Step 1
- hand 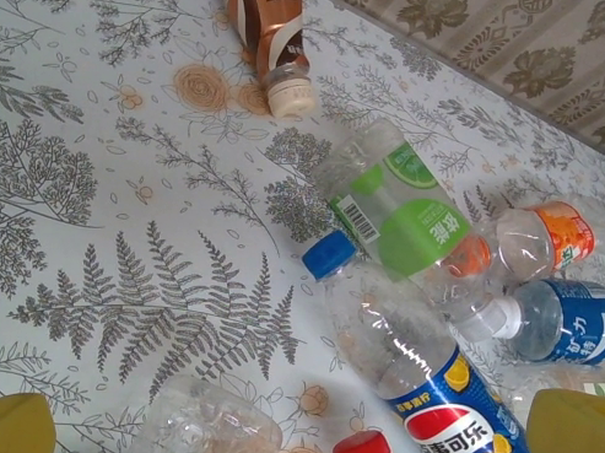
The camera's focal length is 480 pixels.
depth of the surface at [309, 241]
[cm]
32.7

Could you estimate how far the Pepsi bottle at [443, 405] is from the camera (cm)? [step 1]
26.1

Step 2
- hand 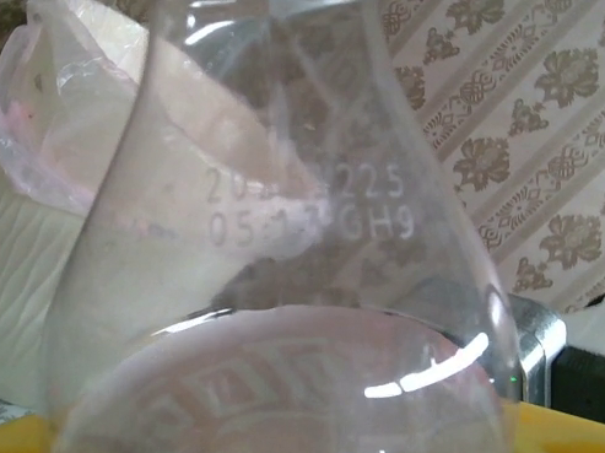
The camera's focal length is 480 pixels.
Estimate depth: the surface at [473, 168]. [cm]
61.1

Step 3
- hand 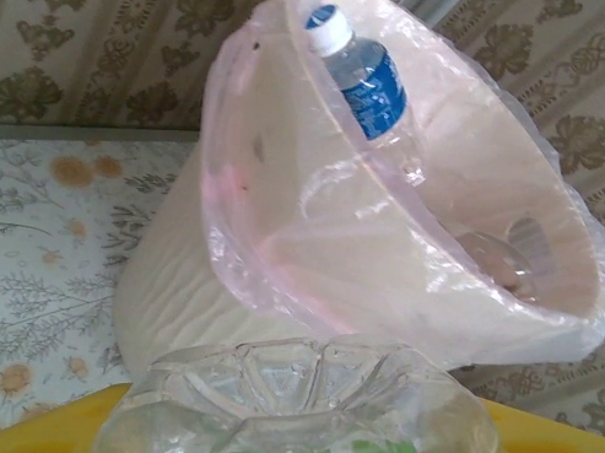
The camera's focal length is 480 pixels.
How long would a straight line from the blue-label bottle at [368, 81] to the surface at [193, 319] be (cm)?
19.8

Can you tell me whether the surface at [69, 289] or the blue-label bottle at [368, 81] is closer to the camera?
blue-label bottle at [368, 81]

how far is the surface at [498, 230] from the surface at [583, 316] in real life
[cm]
13.6

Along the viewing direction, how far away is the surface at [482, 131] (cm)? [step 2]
60.4

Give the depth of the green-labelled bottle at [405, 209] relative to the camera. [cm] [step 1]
30.3

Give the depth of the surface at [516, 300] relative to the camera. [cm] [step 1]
35.6

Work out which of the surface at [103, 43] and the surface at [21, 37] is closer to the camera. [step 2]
surface at [21, 37]

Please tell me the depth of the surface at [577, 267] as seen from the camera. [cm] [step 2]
58.4

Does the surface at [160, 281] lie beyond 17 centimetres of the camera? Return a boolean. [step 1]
true

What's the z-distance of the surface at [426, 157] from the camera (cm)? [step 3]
42.4

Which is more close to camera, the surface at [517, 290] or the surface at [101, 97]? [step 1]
surface at [101, 97]

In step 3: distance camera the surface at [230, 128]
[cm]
24.6

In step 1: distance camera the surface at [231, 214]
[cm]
30.7

